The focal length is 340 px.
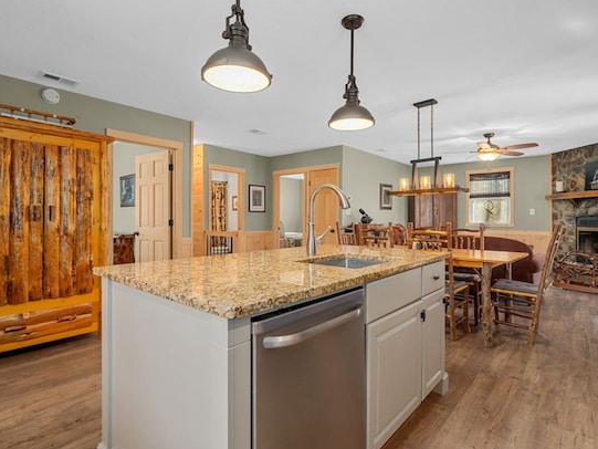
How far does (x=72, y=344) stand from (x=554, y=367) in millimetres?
4067

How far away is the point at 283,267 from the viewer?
5.63 feet

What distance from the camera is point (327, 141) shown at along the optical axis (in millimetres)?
5771

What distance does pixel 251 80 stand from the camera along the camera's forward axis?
183 cm

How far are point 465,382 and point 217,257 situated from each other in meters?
1.94

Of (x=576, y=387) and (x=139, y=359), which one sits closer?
(x=139, y=359)

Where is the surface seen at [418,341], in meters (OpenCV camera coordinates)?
(0.66, 0.65, 1.90)

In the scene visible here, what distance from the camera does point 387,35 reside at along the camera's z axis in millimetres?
2432

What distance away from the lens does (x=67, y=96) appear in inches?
135

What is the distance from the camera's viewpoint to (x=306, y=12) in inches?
85.0

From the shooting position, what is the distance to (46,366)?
263 centimetres

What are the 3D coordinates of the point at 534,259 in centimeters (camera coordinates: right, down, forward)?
(310, 46, 450)

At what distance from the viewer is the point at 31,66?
2882mm

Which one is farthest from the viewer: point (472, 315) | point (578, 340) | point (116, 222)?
point (116, 222)

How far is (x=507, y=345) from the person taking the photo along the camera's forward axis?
3099 millimetres

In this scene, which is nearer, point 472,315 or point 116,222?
point 472,315

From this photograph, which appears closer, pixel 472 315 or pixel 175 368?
pixel 175 368

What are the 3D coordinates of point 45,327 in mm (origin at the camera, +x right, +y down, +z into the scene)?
(-2164, 883, 2899)

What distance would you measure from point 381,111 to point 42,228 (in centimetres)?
369

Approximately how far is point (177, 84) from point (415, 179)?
2812 mm

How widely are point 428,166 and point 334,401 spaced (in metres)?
7.75

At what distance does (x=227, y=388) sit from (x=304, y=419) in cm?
39

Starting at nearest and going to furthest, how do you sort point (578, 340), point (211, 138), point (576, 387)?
point (576, 387) < point (578, 340) < point (211, 138)
